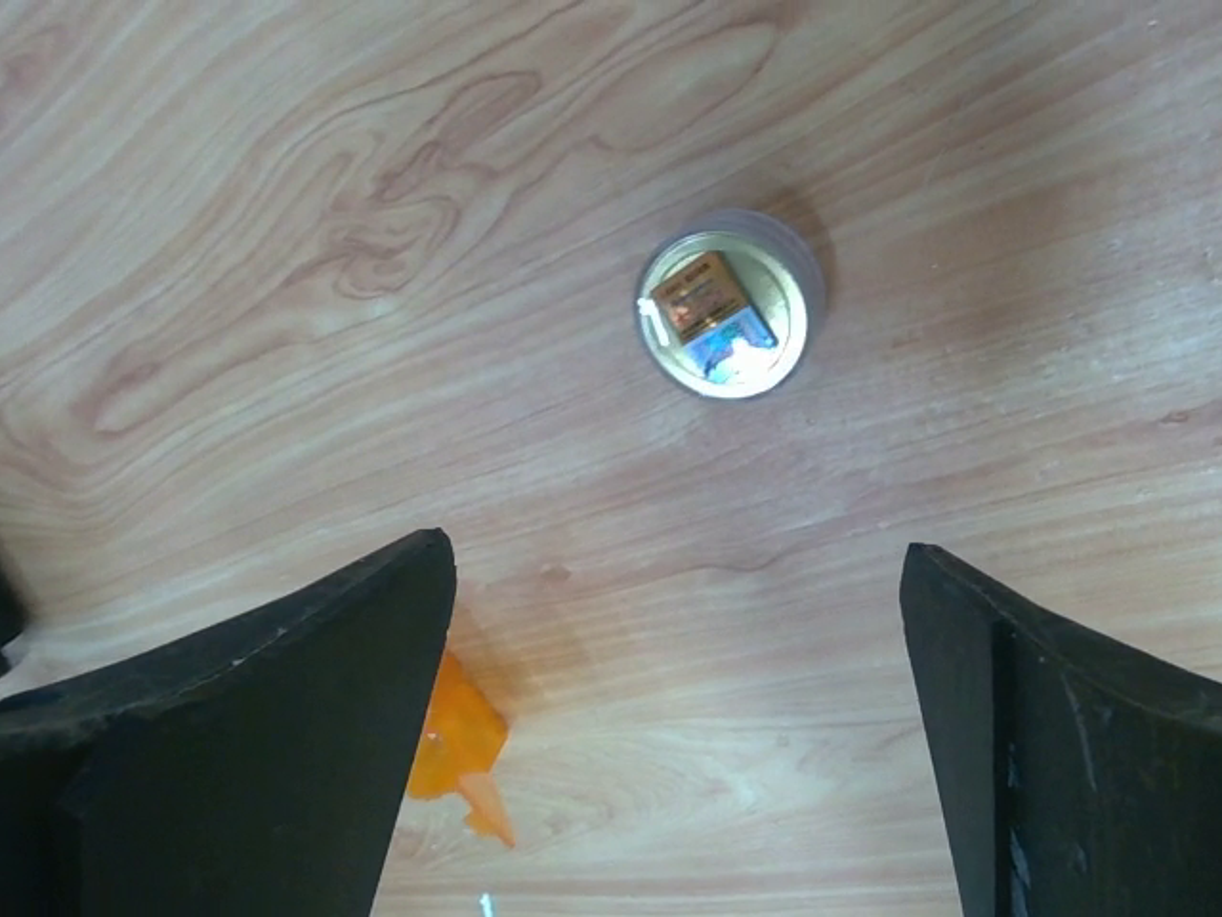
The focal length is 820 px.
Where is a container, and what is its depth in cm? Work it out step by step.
Position in the image: (734, 285)
Edge pixels: (686, 386), (770, 217)
Size in the image = √((770 − 686)² + (386 − 217)²) = 189 px
Physical size ≈ 4.0 cm
Distance from the camera = focal length × physical size / size in the image = 820 × 4.0 / 189 = 17.4 cm
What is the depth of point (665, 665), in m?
0.246
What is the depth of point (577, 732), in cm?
27.2
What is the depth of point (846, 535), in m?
0.206
